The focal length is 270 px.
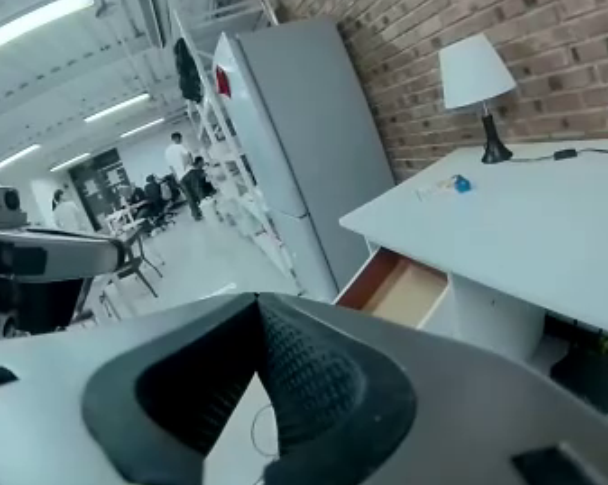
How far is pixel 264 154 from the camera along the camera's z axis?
3.875ft

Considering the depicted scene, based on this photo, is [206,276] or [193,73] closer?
[193,73]

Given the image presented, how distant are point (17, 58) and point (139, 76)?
1719 millimetres

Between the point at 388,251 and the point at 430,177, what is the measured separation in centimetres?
27.3

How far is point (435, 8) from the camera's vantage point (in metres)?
0.67

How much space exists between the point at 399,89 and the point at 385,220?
70.5 cm

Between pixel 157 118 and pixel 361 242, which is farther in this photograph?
pixel 157 118

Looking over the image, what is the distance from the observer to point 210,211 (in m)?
3.73

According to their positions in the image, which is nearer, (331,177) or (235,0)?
(331,177)

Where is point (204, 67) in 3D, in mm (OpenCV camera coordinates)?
(-596, -1050, 1345)

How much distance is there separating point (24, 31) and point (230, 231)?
121.05 inches

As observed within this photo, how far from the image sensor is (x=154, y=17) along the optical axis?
1757mm

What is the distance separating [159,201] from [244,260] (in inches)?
79.10

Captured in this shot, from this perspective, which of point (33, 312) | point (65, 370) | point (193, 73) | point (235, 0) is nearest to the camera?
point (65, 370)

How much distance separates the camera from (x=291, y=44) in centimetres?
95.4

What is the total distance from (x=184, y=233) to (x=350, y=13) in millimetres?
3705

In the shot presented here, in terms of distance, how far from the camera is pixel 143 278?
2475 millimetres

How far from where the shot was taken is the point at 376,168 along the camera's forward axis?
1276 millimetres

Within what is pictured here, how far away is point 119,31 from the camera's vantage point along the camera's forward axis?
6.721ft

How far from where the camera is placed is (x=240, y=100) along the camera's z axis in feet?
3.49

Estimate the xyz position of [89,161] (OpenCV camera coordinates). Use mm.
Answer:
(-3224, -1052, 3202)

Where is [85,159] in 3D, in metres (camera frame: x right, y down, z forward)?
(-3.276, -1.073, 3.169)

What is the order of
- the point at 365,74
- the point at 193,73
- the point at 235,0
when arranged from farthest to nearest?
the point at 235,0
the point at 193,73
the point at 365,74
